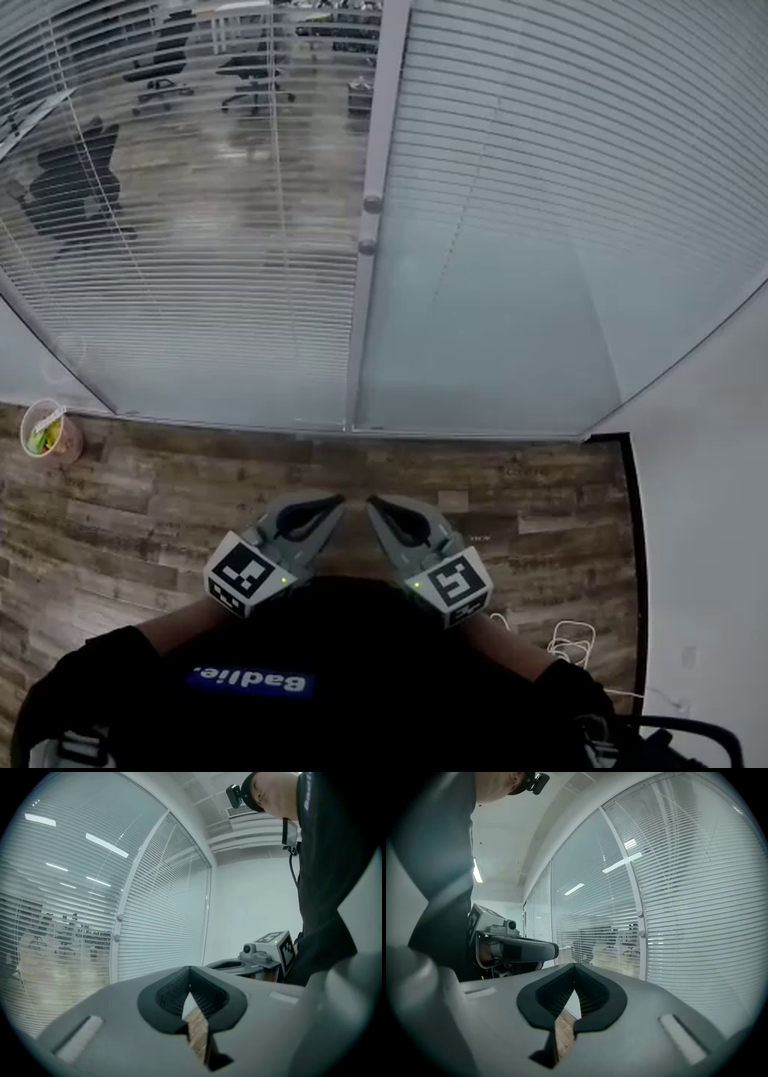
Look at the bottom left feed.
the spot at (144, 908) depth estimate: 48 cm
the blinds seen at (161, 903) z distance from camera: 58 cm
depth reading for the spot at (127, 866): 38 cm
